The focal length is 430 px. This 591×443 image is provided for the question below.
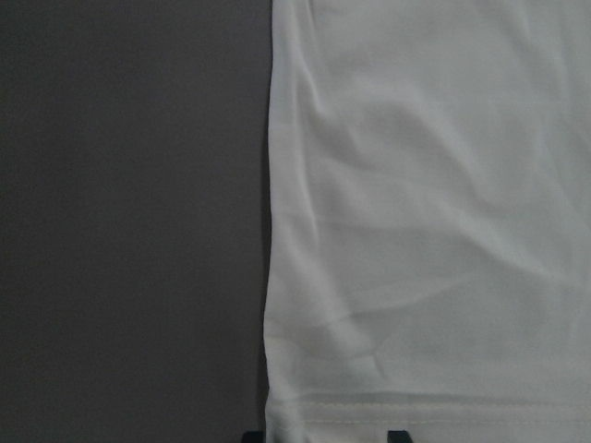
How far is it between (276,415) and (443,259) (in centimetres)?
8.8

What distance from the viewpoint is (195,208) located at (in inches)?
6.18

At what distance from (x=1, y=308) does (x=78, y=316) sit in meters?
0.027

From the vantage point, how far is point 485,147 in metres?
0.170

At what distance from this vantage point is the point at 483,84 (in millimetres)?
169

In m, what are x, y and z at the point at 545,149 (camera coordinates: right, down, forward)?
(0.101, -0.030, 0.173)

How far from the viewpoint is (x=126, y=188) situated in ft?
0.505

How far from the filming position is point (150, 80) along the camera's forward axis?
153mm

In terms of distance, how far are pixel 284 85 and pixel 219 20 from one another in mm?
33

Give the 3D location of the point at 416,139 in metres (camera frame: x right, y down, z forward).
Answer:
(0.046, -0.033, 0.166)

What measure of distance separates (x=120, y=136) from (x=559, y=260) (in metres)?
0.178

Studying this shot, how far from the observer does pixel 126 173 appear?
0.505 ft

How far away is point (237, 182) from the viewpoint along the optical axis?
158 mm

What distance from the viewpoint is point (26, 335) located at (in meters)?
0.152

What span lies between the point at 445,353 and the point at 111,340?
0.415 ft

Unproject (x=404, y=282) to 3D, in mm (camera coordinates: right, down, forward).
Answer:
(42, 23, 166)

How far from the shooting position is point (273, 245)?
0.526 feet

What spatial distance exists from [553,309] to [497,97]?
8.9 cm
